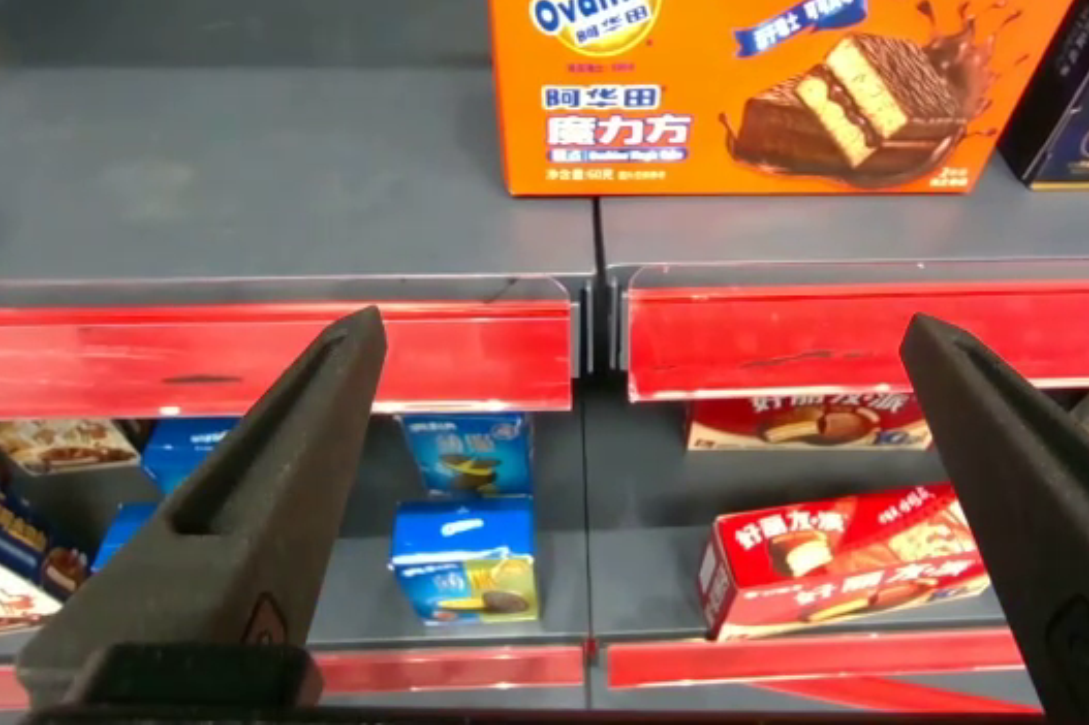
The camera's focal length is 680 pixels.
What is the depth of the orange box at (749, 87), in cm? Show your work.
True span: about 17.3 cm
Edge pixels: (499, 87), (1023, 87)
Apparent span = 1023 - 499 = 524 px
Depth = focal length * true span / apparent span = 680 * 17.3 / 524 = 22.5 cm
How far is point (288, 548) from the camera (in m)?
0.09
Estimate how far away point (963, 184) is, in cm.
25.1
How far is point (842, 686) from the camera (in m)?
0.54
